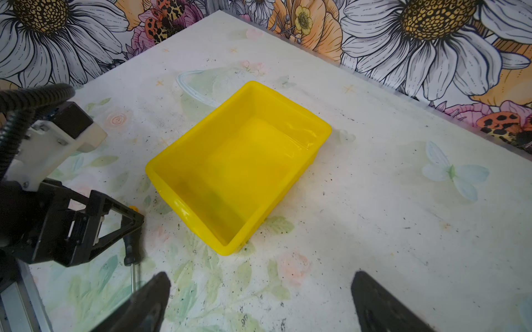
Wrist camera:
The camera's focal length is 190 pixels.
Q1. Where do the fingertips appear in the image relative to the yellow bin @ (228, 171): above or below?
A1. In the image, the fingertips are below the yellow bin @ (228, 171).

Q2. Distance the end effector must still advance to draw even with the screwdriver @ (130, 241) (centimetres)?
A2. 15.1 centimetres in the pointing direction.

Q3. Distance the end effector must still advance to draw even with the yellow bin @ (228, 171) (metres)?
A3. Around 0.253 metres forward.

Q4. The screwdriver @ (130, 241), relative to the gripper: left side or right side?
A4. Going by the photo, left.

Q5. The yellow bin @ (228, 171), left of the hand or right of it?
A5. Pretty sure it's left.

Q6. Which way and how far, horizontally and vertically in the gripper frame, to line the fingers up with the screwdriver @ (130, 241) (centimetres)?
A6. It's 19.7 centimetres left and 12.5 centimetres down.

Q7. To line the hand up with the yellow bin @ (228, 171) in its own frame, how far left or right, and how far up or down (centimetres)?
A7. Go 5.8 centimetres left and 6.4 centimetres down.

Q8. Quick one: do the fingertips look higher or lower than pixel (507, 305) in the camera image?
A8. The fingertips are higher in the camera image.

